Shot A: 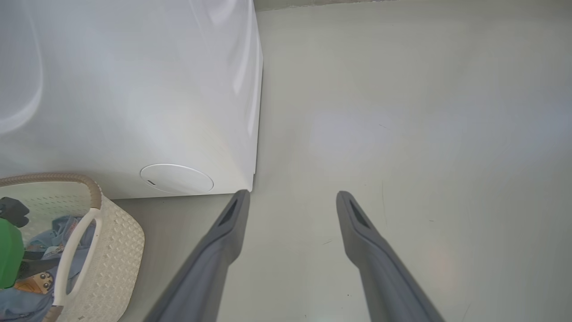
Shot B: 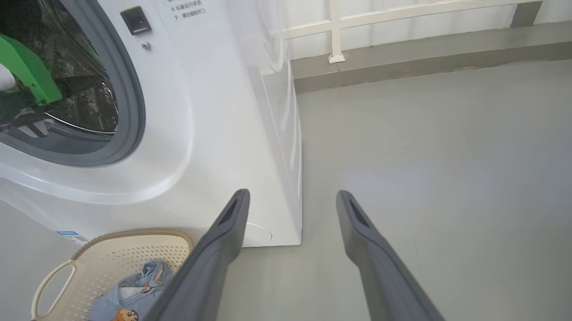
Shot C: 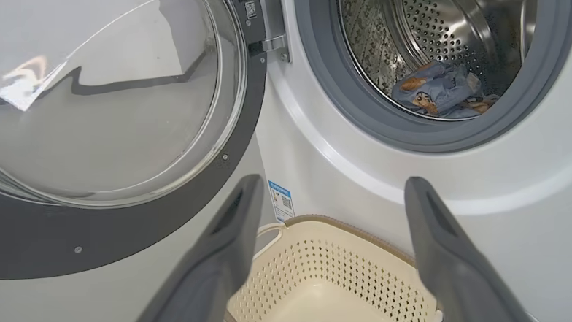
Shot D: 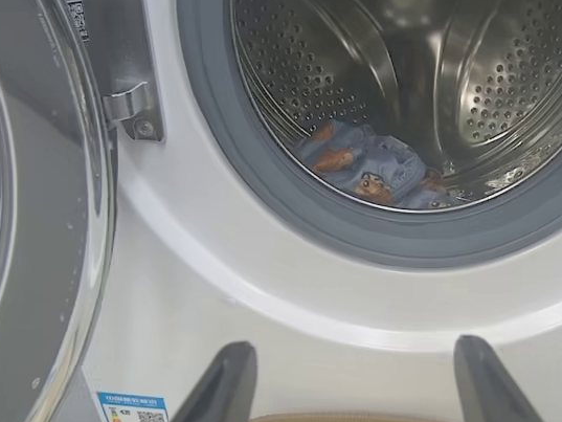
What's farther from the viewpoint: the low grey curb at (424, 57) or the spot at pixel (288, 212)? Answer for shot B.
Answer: the low grey curb at (424, 57)
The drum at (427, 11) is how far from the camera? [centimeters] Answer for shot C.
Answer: 63.5 cm
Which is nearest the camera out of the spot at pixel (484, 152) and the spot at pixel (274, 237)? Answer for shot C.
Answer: the spot at pixel (484, 152)
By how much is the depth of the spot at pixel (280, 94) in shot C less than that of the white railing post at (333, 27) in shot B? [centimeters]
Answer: 28.0 cm
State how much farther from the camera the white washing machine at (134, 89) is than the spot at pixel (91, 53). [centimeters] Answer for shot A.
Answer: 2.9 cm
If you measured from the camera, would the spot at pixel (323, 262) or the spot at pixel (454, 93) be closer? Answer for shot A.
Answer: the spot at pixel (323, 262)
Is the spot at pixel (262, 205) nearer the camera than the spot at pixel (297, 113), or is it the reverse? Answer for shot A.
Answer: the spot at pixel (262, 205)
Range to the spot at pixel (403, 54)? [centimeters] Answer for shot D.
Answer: 66.5 cm
